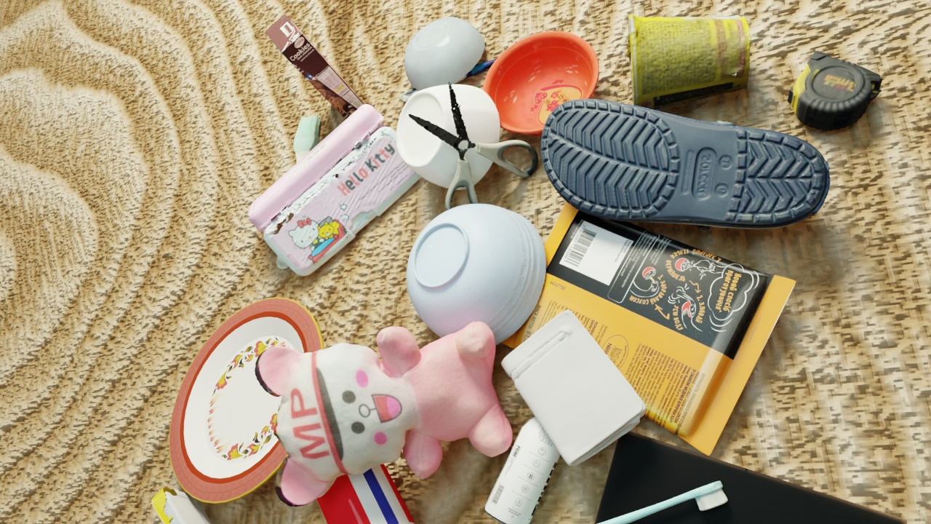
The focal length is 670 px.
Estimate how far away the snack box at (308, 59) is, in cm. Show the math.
Edge pixels: (274, 22), (352, 113)
Physical size across the line of sight ≈ 14.7 cm
Size in pixels = √((352 - 274)² + (113 - 22)²) = 120 px
Depth = focal length · physical size / size in pixels = 670 · 14.7 / 120 = 82.1 cm
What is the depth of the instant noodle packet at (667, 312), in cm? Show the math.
Edge pixels: (544, 246), (762, 353)
Physical size across the line of sight ≈ 22.0 cm
Size in pixels = √((762 - 544)² + (353 - 246)²) = 243 px
Depth = focal length · physical size / size in pixels = 670 · 22.0 / 243 = 60.7 cm
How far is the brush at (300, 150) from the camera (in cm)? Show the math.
Edge pixels: (314, 115), (277, 266)
Physical size across the line of sight ≈ 19.9 cm
Size in pixels = √((314 - 277)² + (266 - 115)²) = 155 px
Depth = focal length · physical size / size in pixels = 670 · 19.9 / 155 = 86.0 cm
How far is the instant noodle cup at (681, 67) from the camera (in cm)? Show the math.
Edge pixels: (630, 61), (749, 61)
Physical size across the line of sight ≈ 11.7 cm
Size in pixels = 749 - 630 = 119 px
Depth = focal length · physical size / size in pixels = 670 · 11.7 / 119 = 65.9 cm
